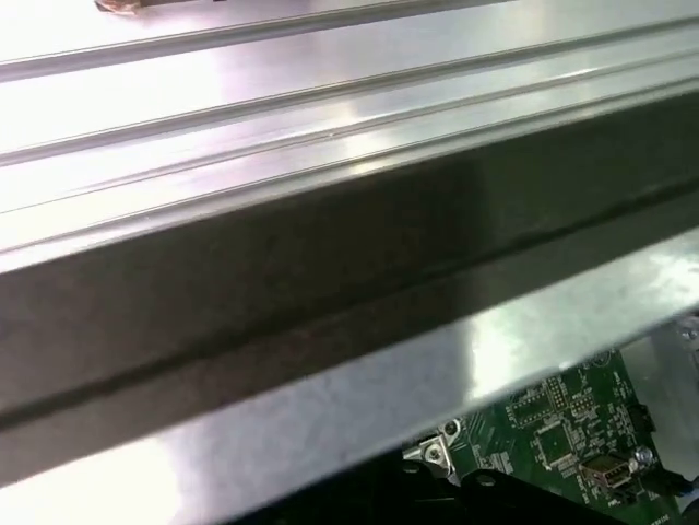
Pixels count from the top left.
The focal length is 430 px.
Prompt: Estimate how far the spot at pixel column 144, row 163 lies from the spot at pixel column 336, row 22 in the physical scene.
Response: Around 117 millimetres.

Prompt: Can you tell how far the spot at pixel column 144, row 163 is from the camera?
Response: Around 190 millimetres.

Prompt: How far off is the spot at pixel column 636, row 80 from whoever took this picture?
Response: Around 257 millimetres.

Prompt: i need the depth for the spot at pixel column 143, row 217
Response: Around 189 millimetres.

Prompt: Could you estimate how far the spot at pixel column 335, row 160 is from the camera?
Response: Around 212 millimetres.

